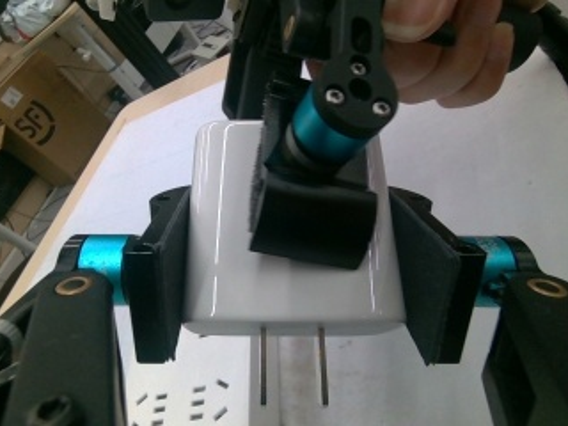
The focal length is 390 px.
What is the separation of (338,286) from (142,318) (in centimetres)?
4.1

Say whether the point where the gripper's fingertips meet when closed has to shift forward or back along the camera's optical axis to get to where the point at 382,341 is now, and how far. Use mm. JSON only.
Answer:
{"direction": "forward", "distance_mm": 82}

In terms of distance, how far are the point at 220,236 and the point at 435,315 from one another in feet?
0.156

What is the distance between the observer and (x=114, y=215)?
414mm

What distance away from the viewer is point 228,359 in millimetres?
195

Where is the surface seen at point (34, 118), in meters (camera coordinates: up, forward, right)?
(0.588, 2.252, -1.542)

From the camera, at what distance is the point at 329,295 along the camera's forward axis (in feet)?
0.277

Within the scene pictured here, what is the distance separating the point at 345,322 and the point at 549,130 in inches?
8.10

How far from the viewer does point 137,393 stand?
0.687 feet

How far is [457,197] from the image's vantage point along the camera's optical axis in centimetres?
22.6

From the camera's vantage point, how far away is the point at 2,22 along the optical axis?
2.163 meters

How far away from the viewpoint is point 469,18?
134 mm

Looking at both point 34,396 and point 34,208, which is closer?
point 34,396

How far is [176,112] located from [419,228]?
1.560 feet

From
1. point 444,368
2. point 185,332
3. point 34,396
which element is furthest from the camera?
point 185,332

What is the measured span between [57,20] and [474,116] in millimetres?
2571

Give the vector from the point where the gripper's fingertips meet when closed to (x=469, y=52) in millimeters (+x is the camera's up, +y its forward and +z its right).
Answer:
(63, 25, 64)

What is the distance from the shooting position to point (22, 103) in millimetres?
2209

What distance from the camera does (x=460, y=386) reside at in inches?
6.65

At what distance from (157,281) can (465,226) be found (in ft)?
0.609

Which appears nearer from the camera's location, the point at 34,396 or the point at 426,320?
the point at 34,396

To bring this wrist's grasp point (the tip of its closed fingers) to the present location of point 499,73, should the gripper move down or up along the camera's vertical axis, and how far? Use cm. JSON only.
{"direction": "up", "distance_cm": 5.9}

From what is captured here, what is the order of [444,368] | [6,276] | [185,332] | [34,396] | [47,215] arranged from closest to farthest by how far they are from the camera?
[34,396]
[444,368]
[185,332]
[6,276]
[47,215]

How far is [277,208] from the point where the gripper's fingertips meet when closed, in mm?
33

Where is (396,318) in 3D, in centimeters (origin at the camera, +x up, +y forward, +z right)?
(-2.3, 8.6, 2.4)

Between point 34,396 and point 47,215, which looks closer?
point 34,396

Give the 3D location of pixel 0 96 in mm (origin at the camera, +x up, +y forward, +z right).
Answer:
(684, 2119, -1663)
